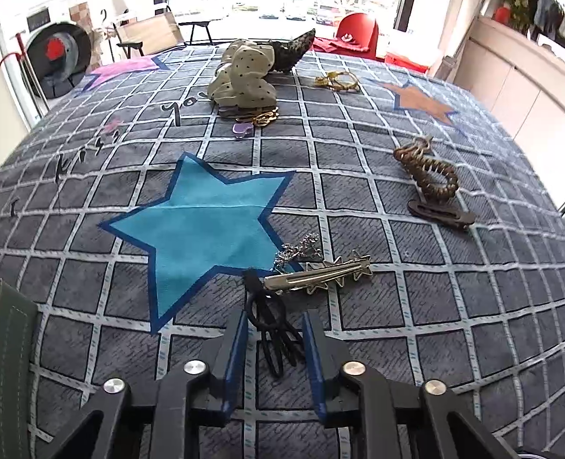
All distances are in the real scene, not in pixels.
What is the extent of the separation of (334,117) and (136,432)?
27.2cm

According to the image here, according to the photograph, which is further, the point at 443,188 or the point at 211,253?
the point at 443,188

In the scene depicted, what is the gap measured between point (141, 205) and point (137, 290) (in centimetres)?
6.3

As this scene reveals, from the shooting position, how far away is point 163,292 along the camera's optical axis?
12.9cm

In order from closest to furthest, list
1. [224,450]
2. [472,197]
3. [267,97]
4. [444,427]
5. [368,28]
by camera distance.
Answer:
[444,427] < [224,450] < [472,197] < [267,97] < [368,28]

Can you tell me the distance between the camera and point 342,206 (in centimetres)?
17.4

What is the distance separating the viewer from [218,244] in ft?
0.491

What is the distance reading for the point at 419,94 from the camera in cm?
33.0

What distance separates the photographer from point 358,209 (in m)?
0.173

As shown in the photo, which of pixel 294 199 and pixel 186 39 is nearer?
pixel 294 199

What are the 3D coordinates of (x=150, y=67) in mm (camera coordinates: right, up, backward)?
(-208, 267, -339)

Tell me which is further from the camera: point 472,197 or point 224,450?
point 472,197

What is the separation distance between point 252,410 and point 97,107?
35.9cm

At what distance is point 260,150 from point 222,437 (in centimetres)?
18.9

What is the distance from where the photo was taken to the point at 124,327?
0.115 meters

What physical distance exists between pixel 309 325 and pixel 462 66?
7.244 feet

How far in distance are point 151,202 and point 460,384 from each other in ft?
0.731

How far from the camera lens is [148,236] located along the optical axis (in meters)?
0.149

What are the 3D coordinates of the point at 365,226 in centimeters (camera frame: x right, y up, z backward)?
(5.3, 0.3, -16.5)

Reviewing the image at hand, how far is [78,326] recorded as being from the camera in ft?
0.361

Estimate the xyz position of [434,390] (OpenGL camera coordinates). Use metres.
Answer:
(0.045, -0.046, -0.059)

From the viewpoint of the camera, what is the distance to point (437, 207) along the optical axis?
7.10 inches

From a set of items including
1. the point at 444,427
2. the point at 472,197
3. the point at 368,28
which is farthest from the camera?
the point at 368,28
